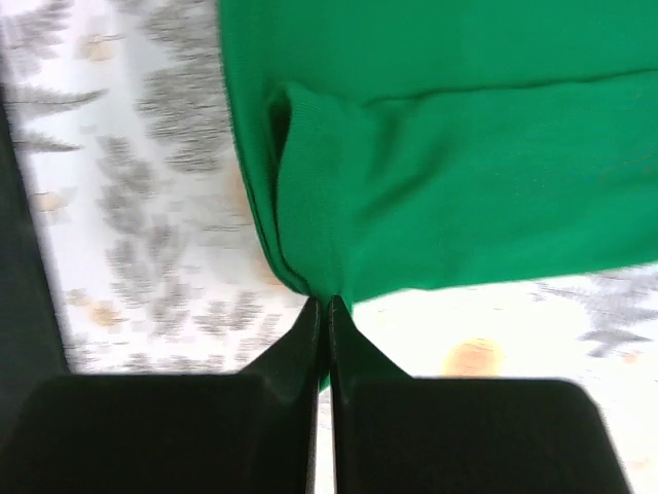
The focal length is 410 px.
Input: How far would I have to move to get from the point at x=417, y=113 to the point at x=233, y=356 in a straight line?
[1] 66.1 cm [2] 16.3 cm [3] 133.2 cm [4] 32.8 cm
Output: 2
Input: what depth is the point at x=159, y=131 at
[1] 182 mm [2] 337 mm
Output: 1
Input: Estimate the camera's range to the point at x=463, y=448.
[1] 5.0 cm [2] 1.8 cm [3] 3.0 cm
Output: 3
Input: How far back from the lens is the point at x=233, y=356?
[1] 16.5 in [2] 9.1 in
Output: 2
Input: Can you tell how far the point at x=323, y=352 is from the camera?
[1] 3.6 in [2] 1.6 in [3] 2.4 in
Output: 1
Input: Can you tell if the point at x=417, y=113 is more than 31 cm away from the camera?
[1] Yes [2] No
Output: 2
